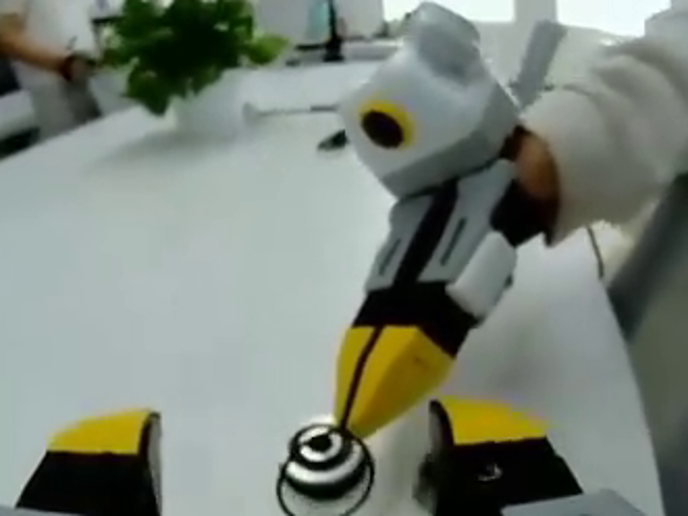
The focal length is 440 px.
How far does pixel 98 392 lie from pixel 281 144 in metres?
0.554

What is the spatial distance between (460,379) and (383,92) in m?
0.172

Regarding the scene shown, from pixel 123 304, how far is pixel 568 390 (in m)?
0.336

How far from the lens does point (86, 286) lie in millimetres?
360

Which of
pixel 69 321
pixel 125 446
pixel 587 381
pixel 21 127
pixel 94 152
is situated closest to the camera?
pixel 125 446

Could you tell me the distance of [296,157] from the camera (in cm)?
65.3

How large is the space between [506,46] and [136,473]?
543.5cm

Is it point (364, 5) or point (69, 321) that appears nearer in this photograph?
point (69, 321)

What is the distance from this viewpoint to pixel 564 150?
207mm

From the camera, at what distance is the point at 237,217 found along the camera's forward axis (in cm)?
47.5

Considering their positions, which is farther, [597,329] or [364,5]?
[364,5]

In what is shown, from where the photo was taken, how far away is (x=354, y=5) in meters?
4.669

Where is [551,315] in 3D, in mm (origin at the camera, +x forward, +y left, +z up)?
(301, -154, -45)

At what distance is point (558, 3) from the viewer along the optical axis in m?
4.083

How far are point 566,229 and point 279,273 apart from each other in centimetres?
23.2

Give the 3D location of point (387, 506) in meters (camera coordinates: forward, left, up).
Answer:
(0.189, -0.024, -0.120)

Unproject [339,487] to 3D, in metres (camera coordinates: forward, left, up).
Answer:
(0.191, -0.001, -0.109)

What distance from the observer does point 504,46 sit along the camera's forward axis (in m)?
4.521

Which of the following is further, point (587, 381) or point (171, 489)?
point (587, 381)

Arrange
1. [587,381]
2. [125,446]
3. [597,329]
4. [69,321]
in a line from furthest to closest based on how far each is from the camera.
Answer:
[69,321]
[597,329]
[587,381]
[125,446]

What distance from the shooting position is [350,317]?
12.58 inches

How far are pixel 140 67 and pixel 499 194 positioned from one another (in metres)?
0.733

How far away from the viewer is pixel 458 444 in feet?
0.295
